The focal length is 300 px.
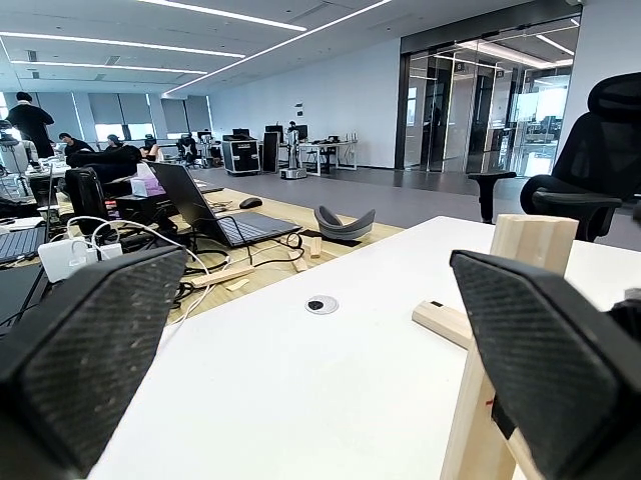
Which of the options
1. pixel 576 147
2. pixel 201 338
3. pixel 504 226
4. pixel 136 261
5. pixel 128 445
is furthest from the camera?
pixel 576 147

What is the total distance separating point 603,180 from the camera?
121.0cm

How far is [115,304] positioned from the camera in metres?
0.062

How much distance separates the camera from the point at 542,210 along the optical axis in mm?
1101

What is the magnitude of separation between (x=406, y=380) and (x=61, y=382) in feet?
1.205

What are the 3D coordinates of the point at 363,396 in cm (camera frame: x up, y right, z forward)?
(-16.7, 5.0, 33.9)

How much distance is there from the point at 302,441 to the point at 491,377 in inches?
10.55

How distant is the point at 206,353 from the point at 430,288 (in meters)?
0.394

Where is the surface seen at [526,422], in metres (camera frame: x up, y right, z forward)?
(-0.037, 0.044, 0.064)

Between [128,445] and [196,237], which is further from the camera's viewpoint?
[196,237]

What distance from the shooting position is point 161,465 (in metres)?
0.274

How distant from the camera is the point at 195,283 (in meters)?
0.606

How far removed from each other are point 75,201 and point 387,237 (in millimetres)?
971

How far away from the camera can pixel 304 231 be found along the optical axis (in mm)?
932

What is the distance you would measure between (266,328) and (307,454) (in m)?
0.210

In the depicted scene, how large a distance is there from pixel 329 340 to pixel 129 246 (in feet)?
2.024

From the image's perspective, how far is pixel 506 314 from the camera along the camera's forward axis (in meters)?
0.070

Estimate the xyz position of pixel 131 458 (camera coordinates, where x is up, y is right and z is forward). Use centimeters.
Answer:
(-19.7, -17.3, 28.1)

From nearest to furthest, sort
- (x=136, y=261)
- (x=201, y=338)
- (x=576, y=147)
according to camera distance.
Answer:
(x=136, y=261) < (x=201, y=338) < (x=576, y=147)

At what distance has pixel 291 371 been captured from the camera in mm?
379

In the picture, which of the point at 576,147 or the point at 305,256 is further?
the point at 576,147

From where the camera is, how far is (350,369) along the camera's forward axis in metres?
0.377

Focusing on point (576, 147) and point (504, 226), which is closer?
point (504, 226)
